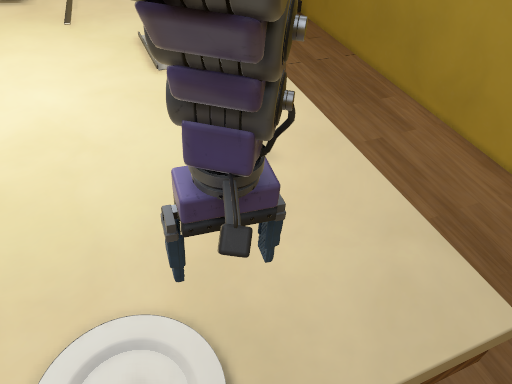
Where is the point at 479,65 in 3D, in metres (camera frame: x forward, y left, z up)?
(2.297, -1.233, 0.698)

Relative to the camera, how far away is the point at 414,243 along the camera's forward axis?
0.82 m

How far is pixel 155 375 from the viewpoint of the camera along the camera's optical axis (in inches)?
23.54

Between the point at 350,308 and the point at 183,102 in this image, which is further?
the point at 350,308

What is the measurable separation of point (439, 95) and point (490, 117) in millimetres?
380

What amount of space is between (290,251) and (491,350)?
115.7cm

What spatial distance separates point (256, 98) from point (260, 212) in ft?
0.51

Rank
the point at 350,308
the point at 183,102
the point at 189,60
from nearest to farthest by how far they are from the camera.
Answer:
the point at 189,60, the point at 183,102, the point at 350,308

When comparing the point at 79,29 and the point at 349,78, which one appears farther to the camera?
the point at 349,78

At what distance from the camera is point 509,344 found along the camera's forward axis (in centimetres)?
152.5

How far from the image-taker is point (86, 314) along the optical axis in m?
0.67

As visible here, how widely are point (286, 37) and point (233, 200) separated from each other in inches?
4.97

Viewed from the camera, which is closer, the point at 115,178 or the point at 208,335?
the point at 208,335

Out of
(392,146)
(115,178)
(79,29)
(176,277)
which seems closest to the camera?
(176,277)

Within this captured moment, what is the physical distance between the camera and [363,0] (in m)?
3.04

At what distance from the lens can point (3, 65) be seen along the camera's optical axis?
1.23 m

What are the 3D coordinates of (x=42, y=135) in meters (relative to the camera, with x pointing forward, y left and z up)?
(0.997, 0.511, 0.135)

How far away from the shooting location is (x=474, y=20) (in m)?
2.26

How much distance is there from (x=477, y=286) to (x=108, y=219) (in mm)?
704

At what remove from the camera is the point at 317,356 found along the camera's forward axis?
640 mm

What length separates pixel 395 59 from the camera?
2.88 metres

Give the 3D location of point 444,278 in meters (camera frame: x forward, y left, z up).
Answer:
(0.765, -0.346, -0.159)

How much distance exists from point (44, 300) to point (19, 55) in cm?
93.0
